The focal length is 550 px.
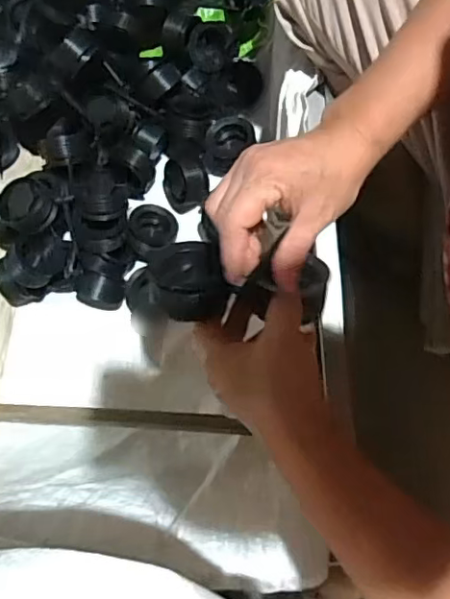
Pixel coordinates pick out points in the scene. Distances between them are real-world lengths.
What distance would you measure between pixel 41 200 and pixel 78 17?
22.9 cm

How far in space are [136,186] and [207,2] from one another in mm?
245

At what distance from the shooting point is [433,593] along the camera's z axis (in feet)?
0.86

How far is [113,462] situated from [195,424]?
103 mm

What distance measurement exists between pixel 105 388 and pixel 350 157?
1.416 feet

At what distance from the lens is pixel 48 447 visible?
0.61m

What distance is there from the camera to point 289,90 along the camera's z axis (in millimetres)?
537

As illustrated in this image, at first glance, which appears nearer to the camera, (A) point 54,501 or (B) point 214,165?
(A) point 54,501

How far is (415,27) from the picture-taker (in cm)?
34.7

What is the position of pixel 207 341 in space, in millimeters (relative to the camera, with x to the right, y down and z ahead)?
(-11, 24, 365)

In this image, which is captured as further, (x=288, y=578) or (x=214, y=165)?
(x=214, y=165)

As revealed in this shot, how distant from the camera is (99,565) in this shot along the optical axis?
280 mm

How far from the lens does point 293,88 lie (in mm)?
534

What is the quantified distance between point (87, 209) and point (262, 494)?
13.68 inches

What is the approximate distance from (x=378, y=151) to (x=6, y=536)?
1.322 ft

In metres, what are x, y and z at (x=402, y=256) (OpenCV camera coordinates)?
(0.255, -0.065, 0.777)

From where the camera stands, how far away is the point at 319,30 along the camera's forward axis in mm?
476

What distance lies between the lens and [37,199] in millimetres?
615

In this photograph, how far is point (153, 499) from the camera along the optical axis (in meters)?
0.48

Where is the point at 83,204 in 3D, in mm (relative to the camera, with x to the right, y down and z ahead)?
(-155, -109, 613)
